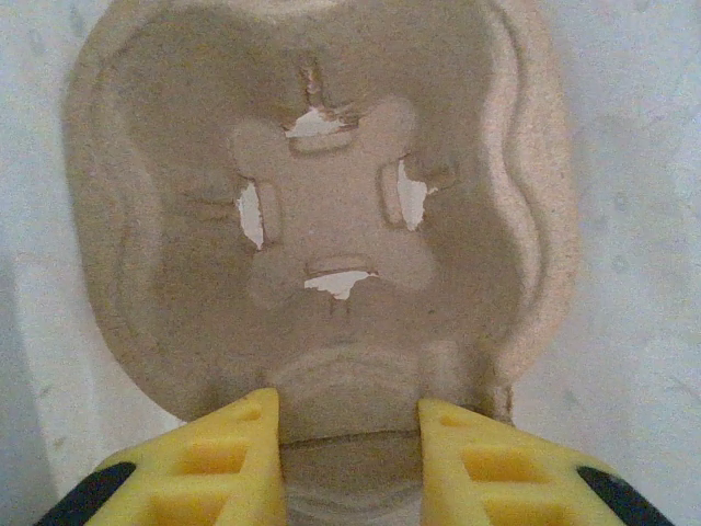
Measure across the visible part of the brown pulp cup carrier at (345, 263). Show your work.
Actual span ~ 10.4 cm
Endpoints: (82, 263), (577, 263)
Apparent span = 577 - 82 = 495 px
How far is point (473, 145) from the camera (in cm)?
9.7
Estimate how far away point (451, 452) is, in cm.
6.7
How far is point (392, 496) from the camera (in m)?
0.089
